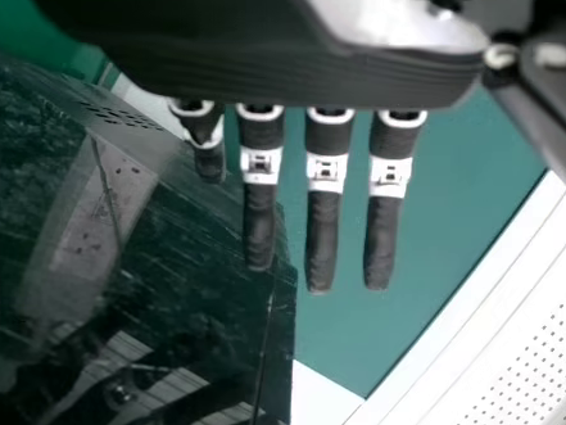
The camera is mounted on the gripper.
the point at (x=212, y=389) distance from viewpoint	5.9 inches.
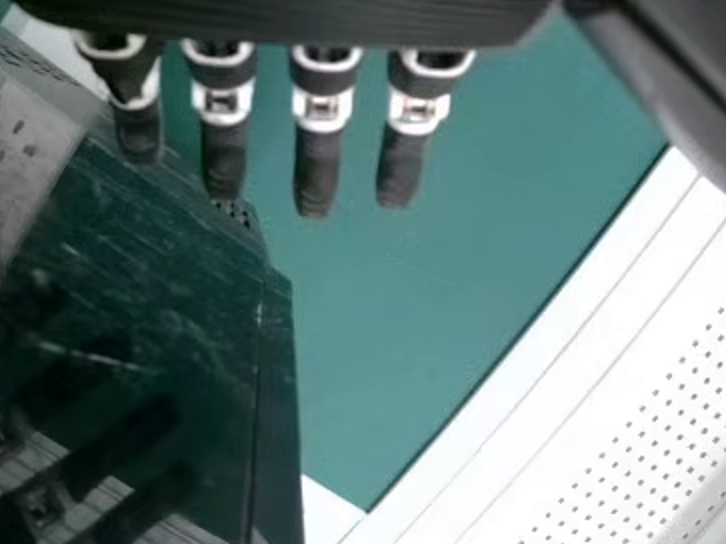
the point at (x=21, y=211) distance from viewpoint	7.6 inches.
